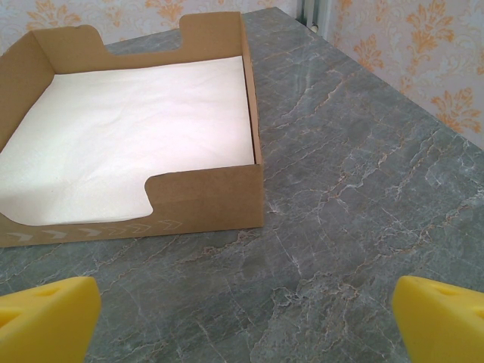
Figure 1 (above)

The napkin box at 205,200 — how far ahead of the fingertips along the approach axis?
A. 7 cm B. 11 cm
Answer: A
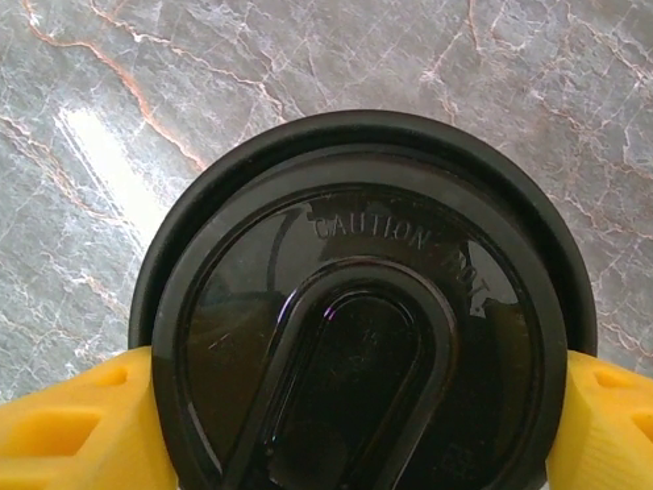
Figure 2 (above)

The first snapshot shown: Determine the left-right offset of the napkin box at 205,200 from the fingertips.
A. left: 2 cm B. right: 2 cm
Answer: A
